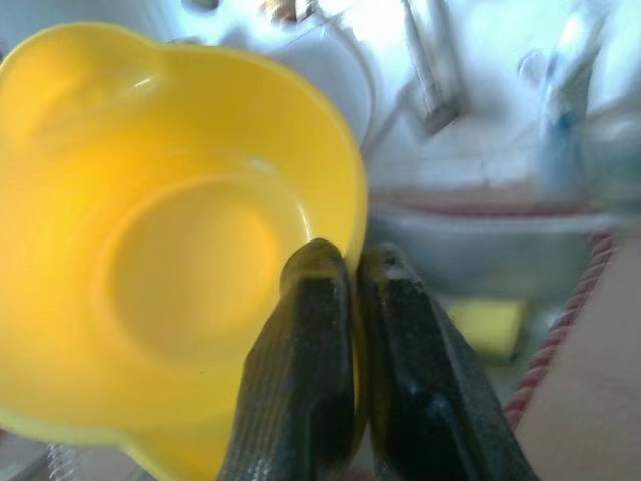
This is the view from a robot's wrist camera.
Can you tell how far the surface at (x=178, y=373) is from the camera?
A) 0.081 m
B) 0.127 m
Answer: B)
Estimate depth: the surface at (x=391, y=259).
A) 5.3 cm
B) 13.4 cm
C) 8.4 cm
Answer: C)
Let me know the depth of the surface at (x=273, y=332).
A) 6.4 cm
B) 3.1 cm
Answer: A)
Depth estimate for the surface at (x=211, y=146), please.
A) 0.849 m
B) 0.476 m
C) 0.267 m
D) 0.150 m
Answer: D)
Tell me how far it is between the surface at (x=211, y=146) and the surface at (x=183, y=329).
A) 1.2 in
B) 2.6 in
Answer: B)
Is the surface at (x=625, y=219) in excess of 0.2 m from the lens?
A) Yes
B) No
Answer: A)
